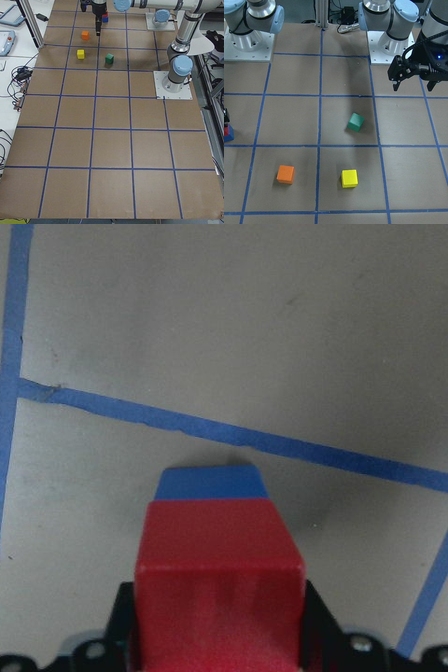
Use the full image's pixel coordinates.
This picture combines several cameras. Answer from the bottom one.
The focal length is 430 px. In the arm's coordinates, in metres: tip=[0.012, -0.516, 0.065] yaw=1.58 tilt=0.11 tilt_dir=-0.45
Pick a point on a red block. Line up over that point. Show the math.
Red block: at (219, 574)
Going straight down, the gripper lands at: (213, 604)
Gap right in the picture ≈ 0.001 m
Gap up in the picture ≈ 0.028 m
Picture right, in the arm's axes = (cos(yaw), sin(yaw)) = (cos(1.58), sin(1.58)) = (-0.009, 1.000)
Picture up, in the arm's axes = (-sin(yaw), cos(yaw)) = (-1.000, -0.009)
Move = gap right * picture right + gap up * picture up = 0.001 * (-0.009, 1.000) + 0.028 * (-1.000, -0.009) = (-0.028, 0.001) m
Goal = tip + move = (0.012, -0.516) + (-0.028, 0.001) = (-0.016, -0.515) m
Length of the move = sqrt((-0.028)^2 + 0.001^2) = 0.028 m
Lined up before moving (within 0.02 m)? 0.028 >= 0.02, so no
